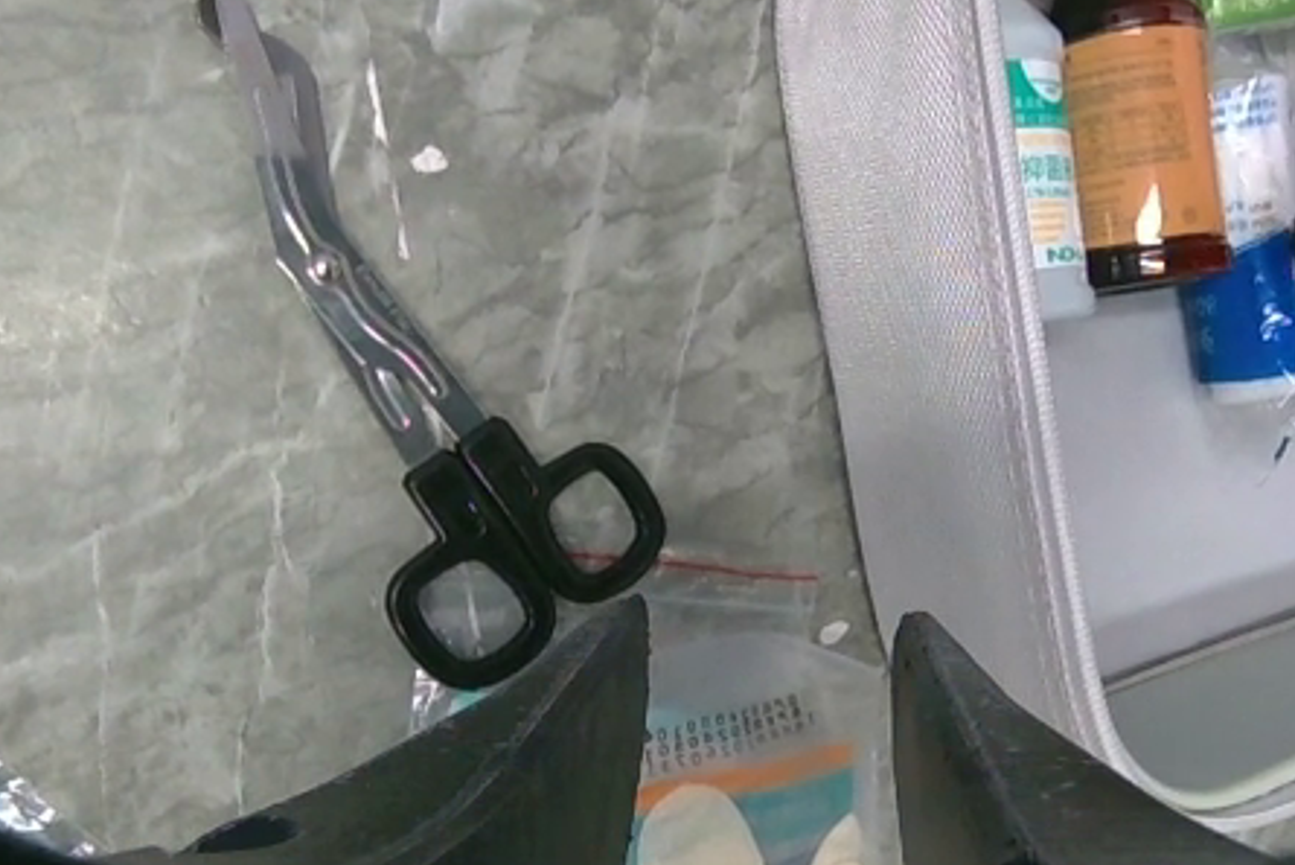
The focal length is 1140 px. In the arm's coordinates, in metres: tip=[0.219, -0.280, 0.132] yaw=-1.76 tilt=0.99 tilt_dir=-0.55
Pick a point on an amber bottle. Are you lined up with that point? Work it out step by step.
Amber bottle: pixel (1139, 88)
Going straight down, the gripper lands at: (549, 583)
Error right in the picture: about 0.121 m
Error up in the picture: about 0.114 m
Picture right, in the arm's axes = (cos(yaw), sin(yaw)) = (cos(-1.76), sin(-1.76)) = (-0.188, -0.982)
Picture up, in the arm's axes = (-sin(yaw), cos(yaw)) = (0.982, -0.188)
Move = error right * picture right + error up * picture up = 0.121 * (-0.188, -0.982) + 0.114 * (0.982, -0.188) = (0.089, -0.140) m
Target = tip + move = (0.219, -0.280) + (0.089, -0.140) = (0.308, -0.420) m
Length of the move = sqrt(0.089^2 + (-0.140)^2) = 0.166 m
Lined up (within 0.02 m)? 0.166 >= 0.02, so no
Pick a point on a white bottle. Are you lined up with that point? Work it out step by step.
White bottle: pixel (1034, 45)
Going straight down, the gripper lands at: (549, 583)
Error right in the picture: about 0.089 m
Error up in the picture: about 0.117 m
Picture right, in the arm's axes = (cos(yaw), sin(yaw)) = (cos(-1.76), sin(-1.76)) = (-0.188, -0.982)
Picture up, in the arm's axes = (-sin(yaw), cos(yaw)) = (0.982, -0.188)
Move = error right * picture right + error up * picture up = 0.089 * (-0.188, -0.982) + 0.117 * (0.982, -0.188) = (0.098, -0.109) m
Target = tip + move = (0.219, -0.280) + (0.098, -0.109) = (0.317, -0.389) m
Length of the move = sqrt(0.098^2 + (-0.109)^2) = 0.147 m
Lined up (within 0.02 m)? 0.147 >= 0.02, so no
